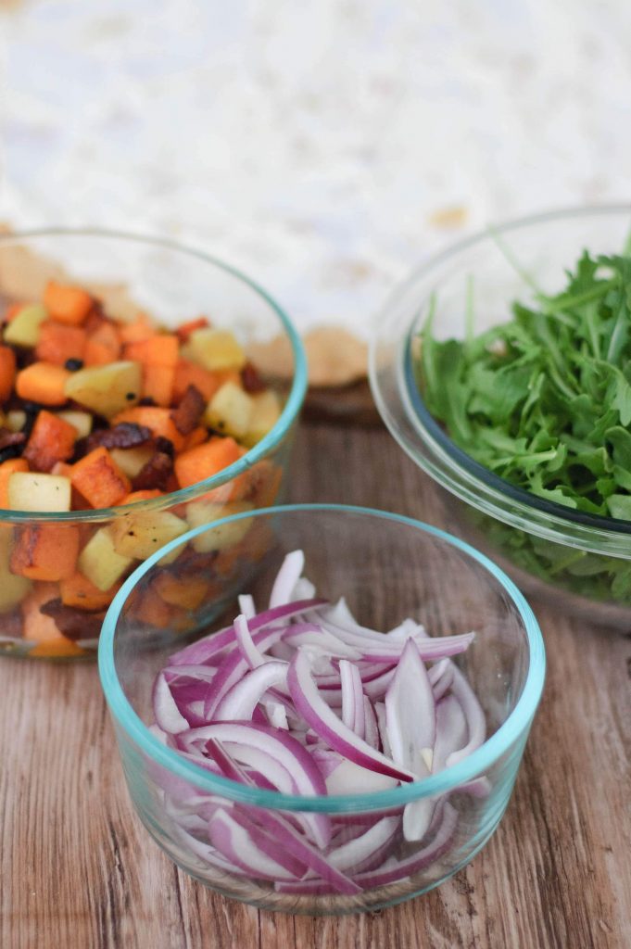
Query: Whats the length of the sliced red onion @ (228, 633)
Tell me briefly.
Result: Approximately 5.6 cm.
Query: Across, is the bowl of onions @ (326, 710) bigger than 30 cm? (yes/no)
Result: No.
Query: Let me know the length of the diced potato @ (146, 534). Tell me briefly.
Result: I'd put the diced potato @ (146, 534) at 2.7 cm.
